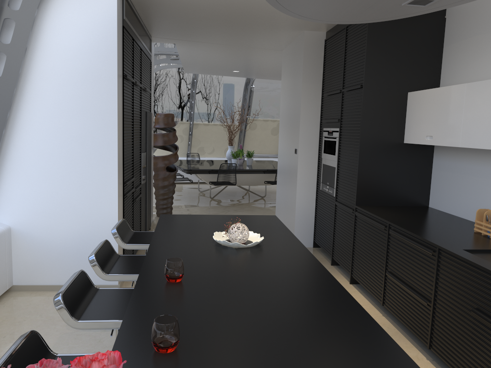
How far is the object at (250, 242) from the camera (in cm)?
283.1
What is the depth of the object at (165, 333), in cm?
144.6
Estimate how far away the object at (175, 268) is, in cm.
209.2
